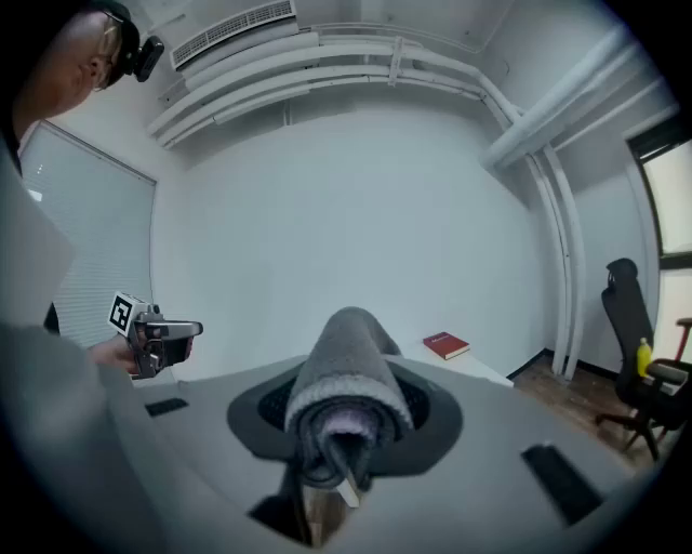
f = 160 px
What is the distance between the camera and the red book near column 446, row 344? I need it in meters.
0.810m
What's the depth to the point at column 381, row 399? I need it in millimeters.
43mm
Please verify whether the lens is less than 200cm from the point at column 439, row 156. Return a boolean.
True
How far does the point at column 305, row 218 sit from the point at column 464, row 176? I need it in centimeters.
124.8cm
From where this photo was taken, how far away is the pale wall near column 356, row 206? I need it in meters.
1.001m
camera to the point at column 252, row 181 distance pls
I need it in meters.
1.003m
